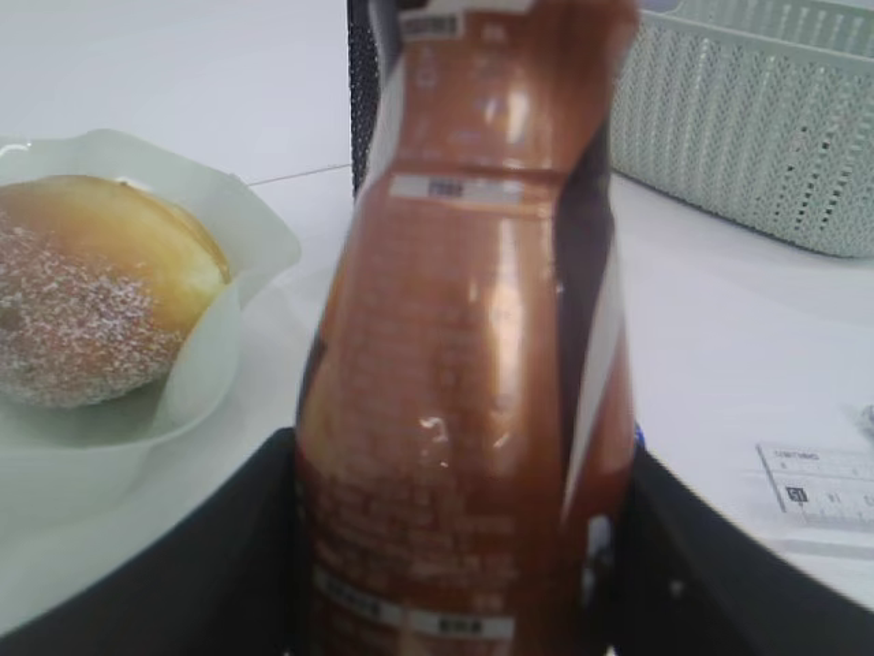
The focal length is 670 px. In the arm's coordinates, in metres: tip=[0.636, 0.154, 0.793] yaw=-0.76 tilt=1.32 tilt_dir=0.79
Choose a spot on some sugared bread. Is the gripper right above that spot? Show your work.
Sugared bread: at (96, 287)
Spot straight below the gripper: (450, 482)
Error right in the image ≈ -0.088 m
Error up in the image ≈ 0.061 m
Image right, in the arm's axes = (cos(yaw), sin(yaw)) = (cos(-0.76), sin(-0.76)) = (0.725, -0.689)
Image up, in the arm's axes = (-sin(yaw), cos(yaw)) = (0.689, 0.725)
Move = error right × image right + error up × image up = -0.088 × (0.725, -0.689) + 0.061 × (0.689, 0.725) = (-0.022, 0.105) m
Target = tip + move = (0.636, 0.154) + (-0.022, 0.105) = (0.614, 0.259) m
Distance to move = √((-0.022)² + 0.105²) = 0.107 m
Lined up (within 0.02 m)? 0.107 ≥ 0.02, so no
